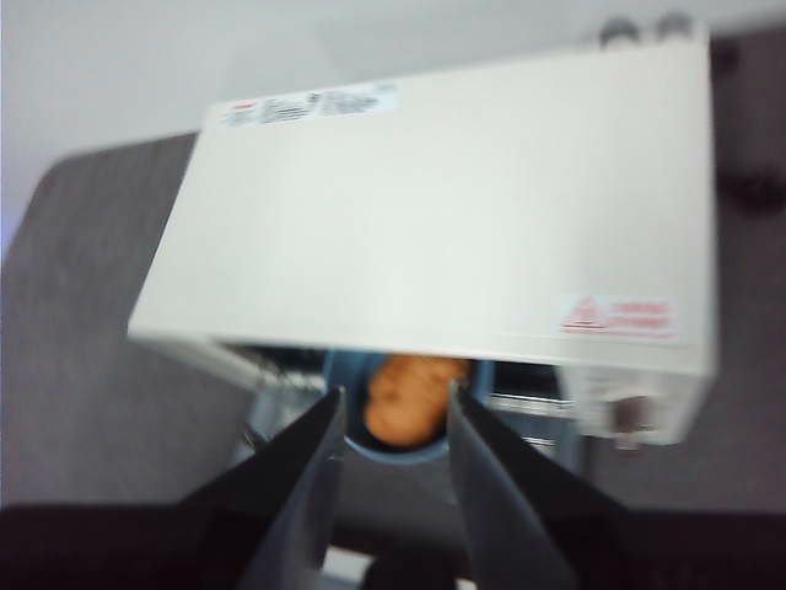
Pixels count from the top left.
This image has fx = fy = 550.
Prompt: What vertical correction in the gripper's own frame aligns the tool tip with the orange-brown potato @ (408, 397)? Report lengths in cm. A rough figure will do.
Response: 12 down

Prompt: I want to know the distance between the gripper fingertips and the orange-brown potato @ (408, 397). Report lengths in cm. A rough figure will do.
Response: 22

